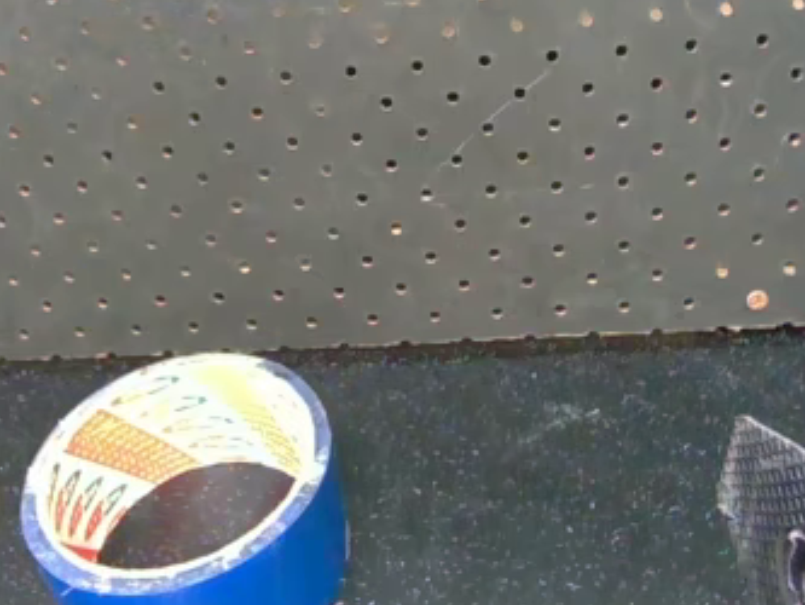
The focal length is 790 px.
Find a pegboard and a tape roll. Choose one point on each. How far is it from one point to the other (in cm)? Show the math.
Pegboard: at (612, 39), depth ≈ 29.7 cm
Tape roll: at (182, 519), depth ≈ 27.5 cm
Offset in the image plane ≈ 23.2 cm
Depth offset = 29.7 - 27.5 = 2.2 cm
Distance = sqrt(offset in the image plane^2 + depth offset^2) = sqrt(23.2^2 + 2.2^2) = 23.3 cm
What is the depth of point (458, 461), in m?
0.28
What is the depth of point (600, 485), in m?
0.27
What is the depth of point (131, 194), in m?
0.33
